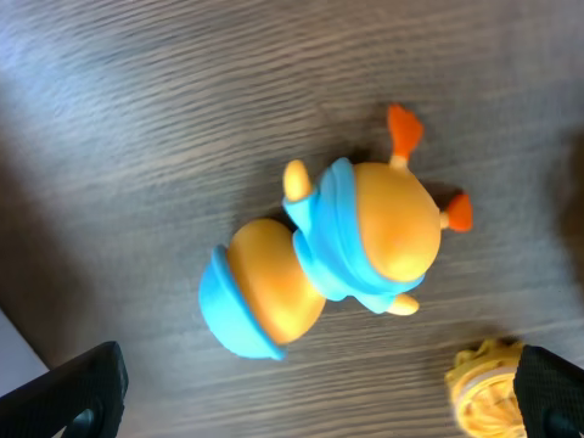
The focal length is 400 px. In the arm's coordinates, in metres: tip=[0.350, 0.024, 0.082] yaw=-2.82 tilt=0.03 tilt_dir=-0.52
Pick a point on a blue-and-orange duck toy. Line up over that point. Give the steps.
Blue-and-orange duck toy: at (358, 253)
Going straight down, the gripper lands at: (326, 260)
Offset right in the picture ≈ 0.010 m
Offset up in the picture ≈ 0.006 m
Picture right, in the arm's axes = (cos(yaw), sin(yaw)) = (cos(-2.82), sin(-2.82)) = (-0.949, -0.316)
Picture up, in the arm's axes = (-sin(yaw), cos(yaw)) = (0.316, -0.949)
Move = offset right * picture right + offset up * picture up = 0.010 * (-0.949, -0.316) + 0.006 * (0.316, -0.949) = (-0.008, -0.009) m
Goal = tip + move = (0.350, 0.024) + (-0.008, -0.009) = (0.342, 0.015) m
Length of the move = sqrt((-0.008)^2 + (-0.009)^2) = 0.012 m
Lined up before moving (within 0.02 m)? 0.012 < 0.02, so yes
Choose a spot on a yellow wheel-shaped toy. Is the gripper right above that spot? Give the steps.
Yellow wheel-shaped toy: at (479, 378)
Going straight down, the gripper lands at: (326, 260)
Offset right in the picture ≈ 0.074 m
Offset up in the picture ≈ -0.075 m
Picture right, in the arm's axes = (cos(yaw), sin(yaw)) = (cos(-2.82), sin(-2.82)) = (-0.949, -0.316)
Picture up, in the arm's axes = (-sin(yaw), cos(yaw)) = (0.316, -0.949)
Move = offset right * picture right + offset up * picture up = 0.074 * (-0.949, -0.316) + (-0.075) * (0.316, -0.949) = (-0.094, 0.048) m
Goal = tip + move = (0.350, 0.024) + (-0.094, 0.048) = (0.256, 0.072) m
Length of the move = sqrt((-0.094)^2 + 0.048^2) = 0.106 m
Lined up (within 0.02 m)? 0.106 >= 0.02, so no
